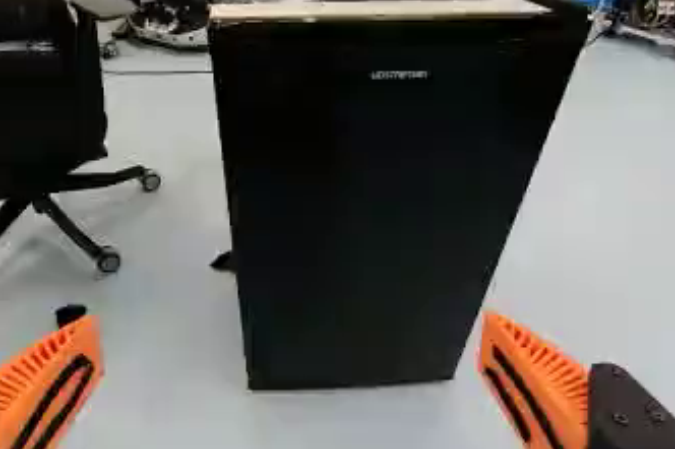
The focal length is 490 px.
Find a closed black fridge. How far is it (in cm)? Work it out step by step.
Location: (393, 191)
Edges: (224, 165), (535, 165)
Size in pixels = 535 - 224 = 311 px
Physical size ≈ 44.4 cm
Depth = focal length × physical size / size in pixels = 490 × 44.4 / 311 = 70.0 cm
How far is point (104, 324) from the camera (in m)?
1.184
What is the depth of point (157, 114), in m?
1.993
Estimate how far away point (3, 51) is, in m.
1.101
